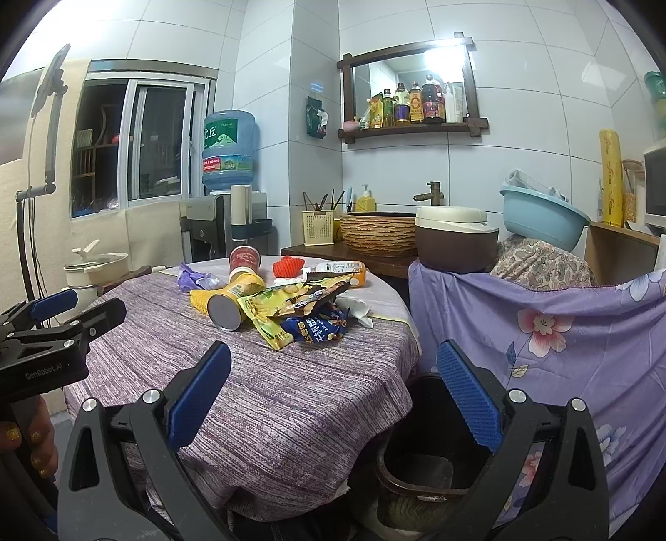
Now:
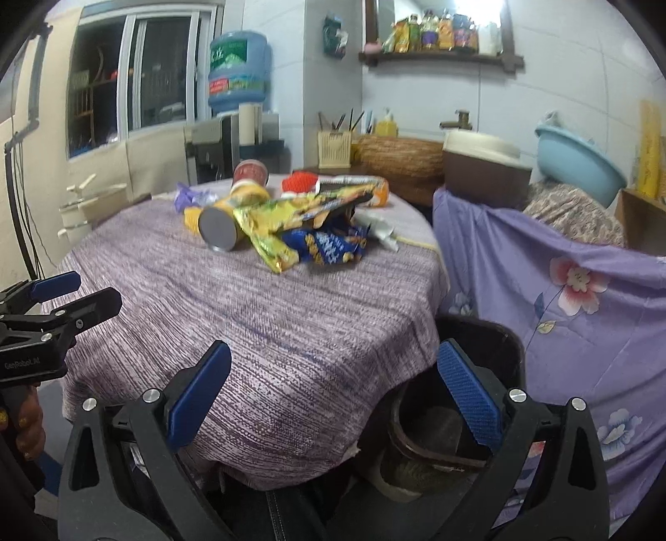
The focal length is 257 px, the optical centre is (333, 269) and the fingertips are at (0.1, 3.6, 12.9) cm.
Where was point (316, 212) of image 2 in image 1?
[306, 302]
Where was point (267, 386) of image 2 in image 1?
[276, 431]
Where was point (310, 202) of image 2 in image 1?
[299, 290]
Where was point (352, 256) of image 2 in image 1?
[335, 335]
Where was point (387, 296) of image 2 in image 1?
[364, 365]
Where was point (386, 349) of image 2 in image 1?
[363, 404]
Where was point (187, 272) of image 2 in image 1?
[201, 348]
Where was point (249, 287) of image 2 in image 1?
[255, 362]
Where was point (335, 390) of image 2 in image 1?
[326, 435]
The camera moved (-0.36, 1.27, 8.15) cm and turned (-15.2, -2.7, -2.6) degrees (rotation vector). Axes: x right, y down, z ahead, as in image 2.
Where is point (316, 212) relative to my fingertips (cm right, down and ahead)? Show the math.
In image 1: (306, 302)
Lens distortion: too large to triangulate
Depth by eye ≈ 28.1 cm
Right of the camera = (x - centre x) × depth / focal length = (316 - 333) × 28.1 / 257 = -1.9 cm
Down from the camera = (y - centre y) × depth / focal length = (212 - 269) × 28.1 / 257 = -6.2 cm
Offset = (right, down, depth) - fingertips = (-1.9, -6.2, 28.1) - (0.1, 3.6, 12.9) = (-2.0, -9.8, 15.2) cm
If I closed now, would that point be between the fingertips? no
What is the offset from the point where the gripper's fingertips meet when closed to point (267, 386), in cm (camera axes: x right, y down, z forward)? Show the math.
In image 1: (276, 431)
Lens distortion: too large to triangulate
Depth by eye ≈ 16.3 cm
Right of the camera ≈ -4.7 cm
Down from the camera ≈ 8.3 cm
Offset = (right, down, depth) - fingertips = (-4.7, 8.3, 16.3) - (0.1, 3.6, 12.9) = (-4.8, 4.7, 3.4) cm
If I closed now, would that point be between the fingertips? no
